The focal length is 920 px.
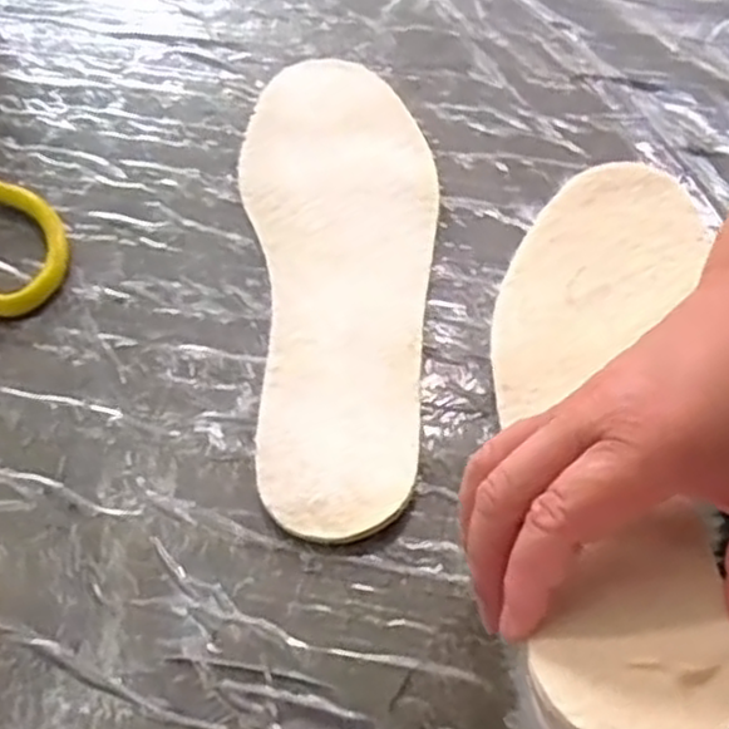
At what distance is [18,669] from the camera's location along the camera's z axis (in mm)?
336

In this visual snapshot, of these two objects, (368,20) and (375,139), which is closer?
(375,139)

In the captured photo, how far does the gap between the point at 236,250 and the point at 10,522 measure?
0.519ft

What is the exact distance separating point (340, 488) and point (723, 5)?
0.38m

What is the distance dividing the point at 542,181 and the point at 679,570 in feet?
0.75

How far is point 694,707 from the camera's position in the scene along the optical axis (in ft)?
0.84

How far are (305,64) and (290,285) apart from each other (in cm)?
15.8

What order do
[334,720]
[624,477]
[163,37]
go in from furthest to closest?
[163,37] > [334,720] > [624,477]

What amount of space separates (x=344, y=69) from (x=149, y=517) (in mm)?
280

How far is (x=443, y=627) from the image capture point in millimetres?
336

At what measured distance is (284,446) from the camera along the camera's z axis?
37.3 centimetres

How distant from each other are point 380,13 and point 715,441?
373 mm

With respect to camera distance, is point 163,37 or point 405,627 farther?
point 163,37

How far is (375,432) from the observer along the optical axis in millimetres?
374

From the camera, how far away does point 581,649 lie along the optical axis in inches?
10.81

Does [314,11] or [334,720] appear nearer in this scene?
[334,720]

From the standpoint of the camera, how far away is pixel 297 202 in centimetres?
45.1

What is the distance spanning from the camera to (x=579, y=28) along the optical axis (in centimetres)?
52.3

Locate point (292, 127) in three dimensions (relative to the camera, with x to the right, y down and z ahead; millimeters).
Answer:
(-37, -123, 479)

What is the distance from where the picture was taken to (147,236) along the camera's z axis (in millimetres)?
450

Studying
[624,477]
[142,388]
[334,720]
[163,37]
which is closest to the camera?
[624,477]

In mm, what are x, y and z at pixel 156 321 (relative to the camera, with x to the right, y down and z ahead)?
(-93, -19, 417)

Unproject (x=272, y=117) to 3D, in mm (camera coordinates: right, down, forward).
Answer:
(-48, -130, 486)
